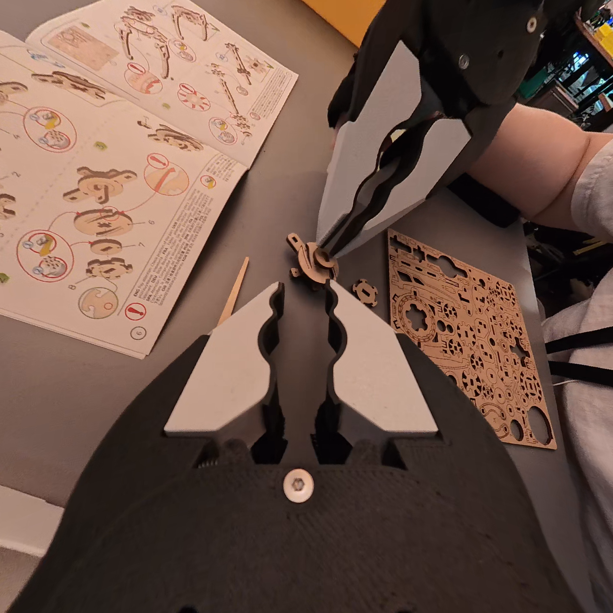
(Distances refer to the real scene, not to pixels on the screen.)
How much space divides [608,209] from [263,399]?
1.315 ft

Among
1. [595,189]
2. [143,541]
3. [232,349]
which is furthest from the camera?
[595,189]

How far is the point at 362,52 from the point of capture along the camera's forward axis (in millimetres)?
124

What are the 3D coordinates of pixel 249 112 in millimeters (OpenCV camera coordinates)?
(-47, -160, 212)

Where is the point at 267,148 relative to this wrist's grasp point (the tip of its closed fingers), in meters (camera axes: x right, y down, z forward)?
(-0.032, -0.115, 0.057)

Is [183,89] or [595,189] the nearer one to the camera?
[183,89]

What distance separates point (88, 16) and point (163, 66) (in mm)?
52

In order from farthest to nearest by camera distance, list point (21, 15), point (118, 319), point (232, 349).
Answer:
point (21, 15), point (118, 319), point (232, 349)

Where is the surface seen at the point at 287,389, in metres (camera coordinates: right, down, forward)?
(-0.011, 0.047, 0.147)

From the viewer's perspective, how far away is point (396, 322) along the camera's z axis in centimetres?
19.8

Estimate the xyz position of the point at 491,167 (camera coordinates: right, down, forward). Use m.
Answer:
(0.208, -0.157, 0.290)

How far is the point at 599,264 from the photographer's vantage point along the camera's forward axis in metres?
1.471

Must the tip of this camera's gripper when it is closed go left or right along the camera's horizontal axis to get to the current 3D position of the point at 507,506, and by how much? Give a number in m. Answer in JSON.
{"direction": "right", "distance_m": 0.040}

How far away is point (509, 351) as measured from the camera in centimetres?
24.6

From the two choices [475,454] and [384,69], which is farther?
[384,69]

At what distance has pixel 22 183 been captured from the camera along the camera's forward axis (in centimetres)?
11.8

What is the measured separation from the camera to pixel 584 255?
1512 millimetres

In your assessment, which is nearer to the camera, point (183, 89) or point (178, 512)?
point (178, 512)

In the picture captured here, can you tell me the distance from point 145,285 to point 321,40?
1.223ft

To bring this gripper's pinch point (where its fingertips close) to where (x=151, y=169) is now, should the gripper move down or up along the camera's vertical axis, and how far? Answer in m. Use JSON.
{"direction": "up", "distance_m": 0.061}

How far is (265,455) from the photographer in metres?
0.131

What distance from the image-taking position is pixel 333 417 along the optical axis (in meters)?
0.077

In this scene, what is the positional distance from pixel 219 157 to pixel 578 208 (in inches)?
15.08

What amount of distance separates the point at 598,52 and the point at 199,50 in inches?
185.13

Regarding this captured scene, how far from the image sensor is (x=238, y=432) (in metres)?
0.067

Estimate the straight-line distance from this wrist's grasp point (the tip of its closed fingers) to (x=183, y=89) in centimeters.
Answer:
17.5

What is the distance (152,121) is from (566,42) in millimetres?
4828
